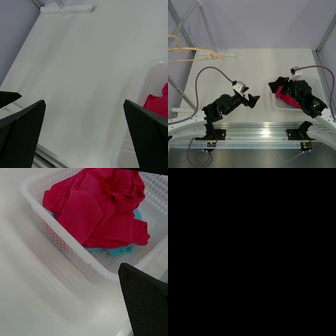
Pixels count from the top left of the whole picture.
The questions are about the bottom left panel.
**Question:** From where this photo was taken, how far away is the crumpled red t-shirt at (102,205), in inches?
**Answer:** It's 16 inches away.

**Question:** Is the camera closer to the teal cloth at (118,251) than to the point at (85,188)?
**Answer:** nope

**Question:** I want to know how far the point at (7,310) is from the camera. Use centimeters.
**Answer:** It's roughly 36 centimeters from the lens.

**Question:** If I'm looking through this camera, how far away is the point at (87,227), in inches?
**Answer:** 15 inches or so.

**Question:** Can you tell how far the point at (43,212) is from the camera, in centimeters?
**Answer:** Estimated at 36 centimeters.

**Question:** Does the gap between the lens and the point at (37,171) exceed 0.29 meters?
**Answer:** yep

